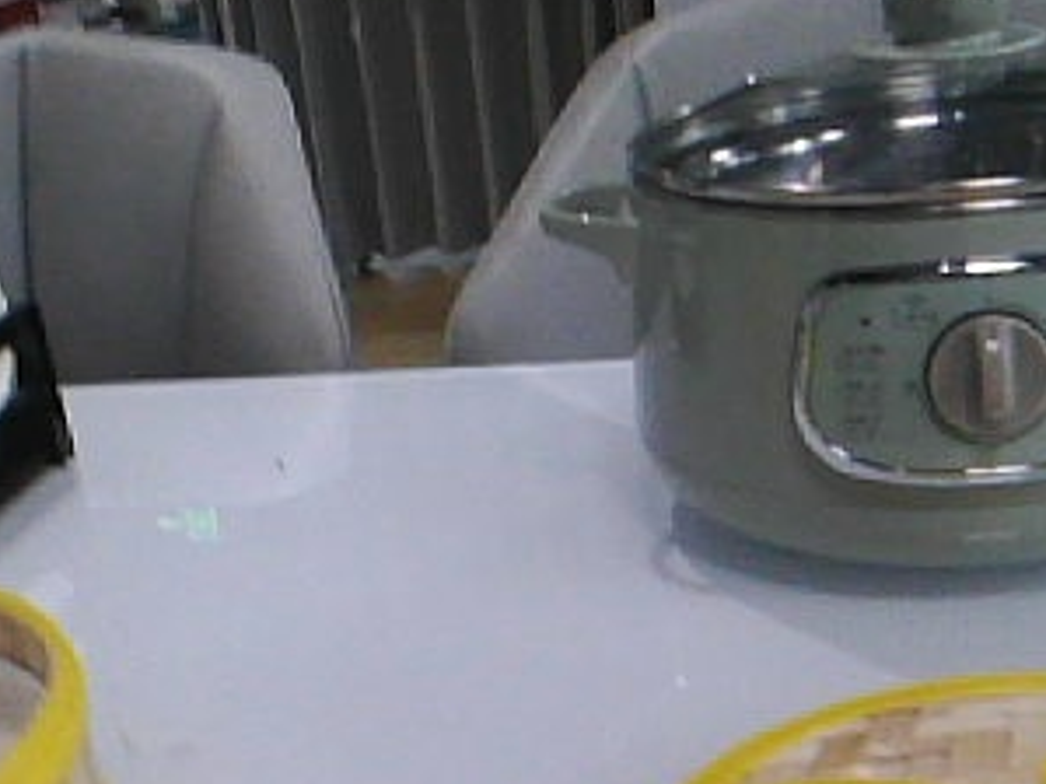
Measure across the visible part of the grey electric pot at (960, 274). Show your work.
Real size ≈ 20.3 cm
Edge pixels: (816, 552), (1042, 32)
Size in the image = √((1042 - 816)² + (552 - 32)²) = 567 px
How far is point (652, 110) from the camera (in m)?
1.010
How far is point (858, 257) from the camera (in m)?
0.554
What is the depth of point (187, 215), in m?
1.030
